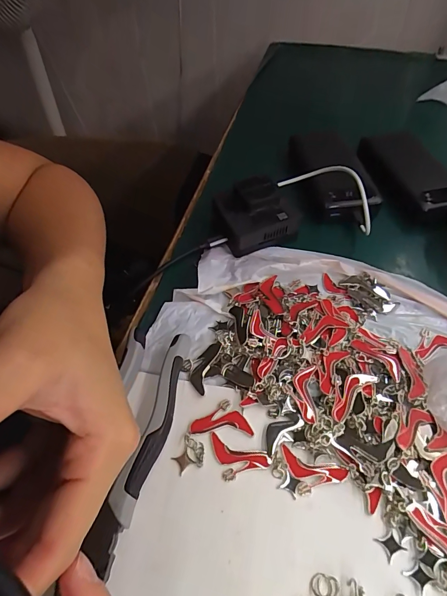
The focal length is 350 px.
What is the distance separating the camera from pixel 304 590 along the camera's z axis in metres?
0.208

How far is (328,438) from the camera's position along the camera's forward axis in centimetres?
25.3

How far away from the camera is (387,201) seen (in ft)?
1.290

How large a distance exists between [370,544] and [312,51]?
894mm

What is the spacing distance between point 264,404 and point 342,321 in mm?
106

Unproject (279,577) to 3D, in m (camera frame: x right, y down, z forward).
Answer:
(0.034, 0.169, 0.213)

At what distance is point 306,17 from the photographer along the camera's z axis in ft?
2.025

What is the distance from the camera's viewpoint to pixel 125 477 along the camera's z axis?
22.9cm

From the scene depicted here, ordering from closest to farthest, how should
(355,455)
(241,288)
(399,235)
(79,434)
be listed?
1. (79,434)
2. (355,455)
3. (241,288)
4. (399,235)

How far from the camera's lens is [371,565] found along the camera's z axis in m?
0.215

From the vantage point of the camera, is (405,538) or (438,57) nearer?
(405,538)

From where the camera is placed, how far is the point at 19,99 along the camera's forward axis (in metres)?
0.901

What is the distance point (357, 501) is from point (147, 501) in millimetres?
140

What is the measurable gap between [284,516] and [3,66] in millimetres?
1101

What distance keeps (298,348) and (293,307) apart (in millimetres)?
44

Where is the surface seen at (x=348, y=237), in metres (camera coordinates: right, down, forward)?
(0.137, -0.066, 0.385)

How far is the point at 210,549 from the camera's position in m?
0.221

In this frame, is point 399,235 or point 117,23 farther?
point 117,23

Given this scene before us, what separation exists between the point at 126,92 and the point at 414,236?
1054mm

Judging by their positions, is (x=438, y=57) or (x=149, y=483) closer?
(x=149, y=483)

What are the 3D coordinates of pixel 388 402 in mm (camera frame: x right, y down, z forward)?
(127, 81, 270)

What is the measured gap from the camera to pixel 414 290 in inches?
13.07

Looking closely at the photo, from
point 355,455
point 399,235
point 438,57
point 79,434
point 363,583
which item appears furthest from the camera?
point 438,57
